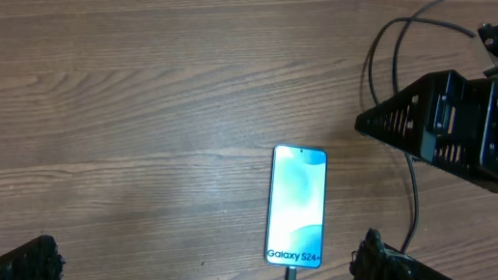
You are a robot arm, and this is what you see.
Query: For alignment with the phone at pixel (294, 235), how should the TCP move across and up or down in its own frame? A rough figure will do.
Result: right 4 in, down 9 in
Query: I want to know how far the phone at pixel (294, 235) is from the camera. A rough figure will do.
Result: about 16 in
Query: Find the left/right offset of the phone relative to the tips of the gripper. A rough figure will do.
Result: right 4 in
